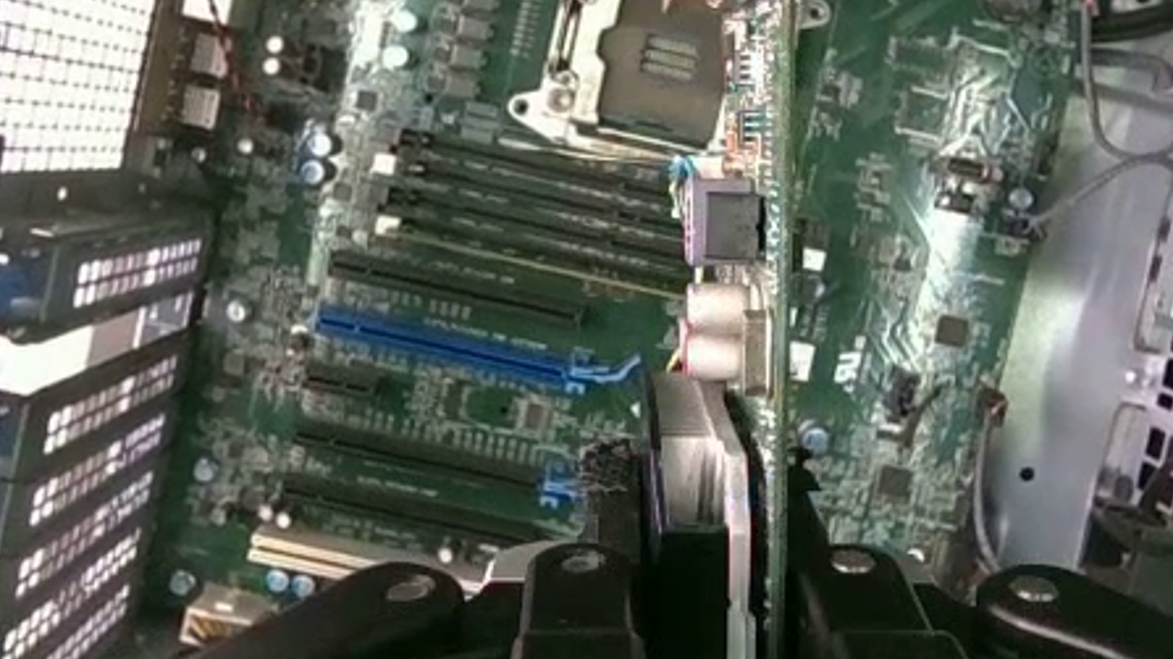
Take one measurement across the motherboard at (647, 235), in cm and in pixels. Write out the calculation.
Actual size ≈ 29.4 cm
Opposite edges: (198, 149), (1017, 306)
Size in the image = √((1017 − 198)² + (306 − 149)²) = 834 px
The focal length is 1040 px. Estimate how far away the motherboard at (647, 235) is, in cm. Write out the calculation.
Distance = focal length × actual size / size in the image = 1040 × 29.4 / 834 = 36.7 cm
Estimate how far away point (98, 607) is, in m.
0.328
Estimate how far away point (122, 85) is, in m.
0.313
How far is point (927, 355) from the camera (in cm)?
37.0
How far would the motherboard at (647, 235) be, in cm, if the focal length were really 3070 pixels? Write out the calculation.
Distance = focal length × actual size / size in the image = 3070 × 29.4 / 834 = 108.2 cm
